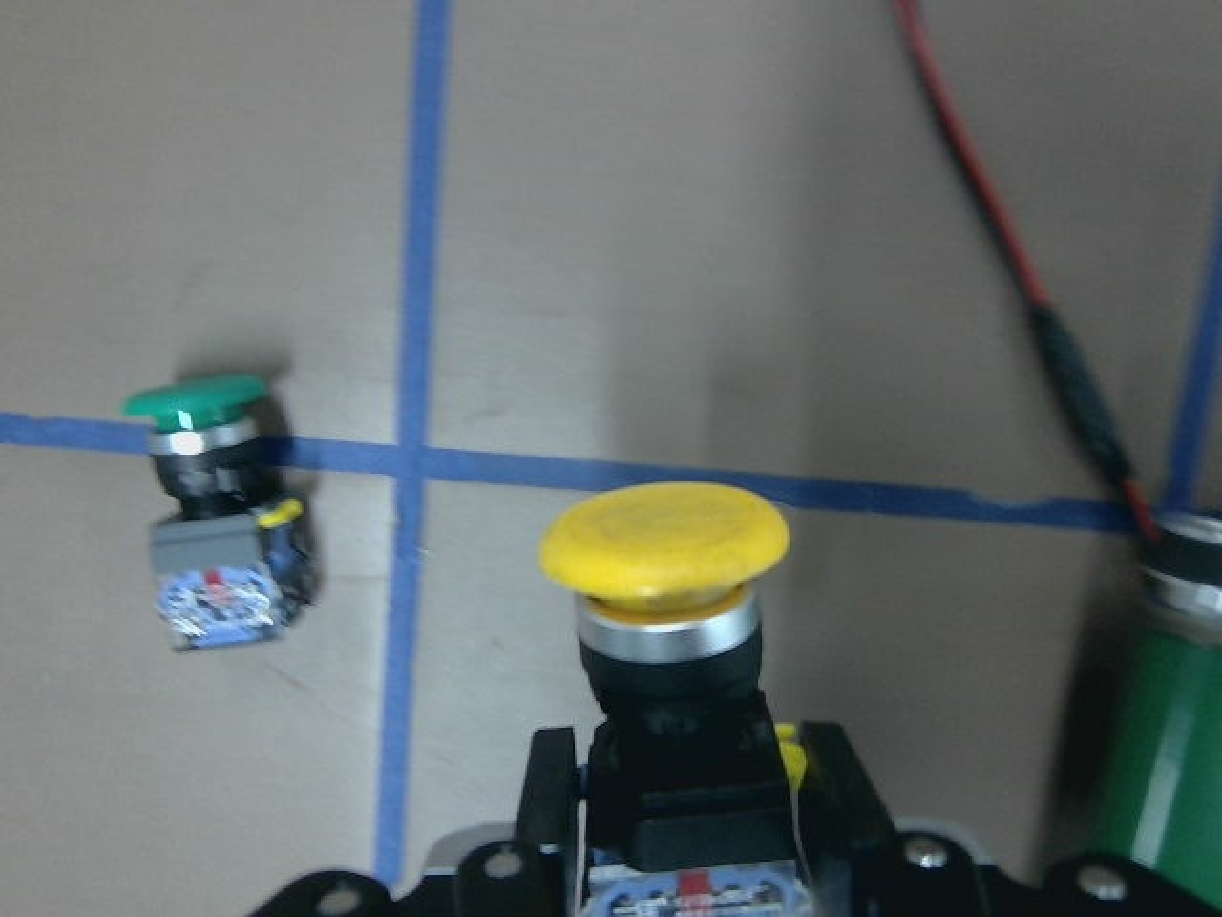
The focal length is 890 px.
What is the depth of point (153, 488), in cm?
28.4
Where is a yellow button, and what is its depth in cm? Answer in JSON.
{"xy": [652, 545], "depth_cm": 12.9}
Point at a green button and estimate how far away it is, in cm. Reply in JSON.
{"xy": [201, 402], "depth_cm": 24.8}
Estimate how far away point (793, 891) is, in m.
0.138
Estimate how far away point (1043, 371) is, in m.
0.269
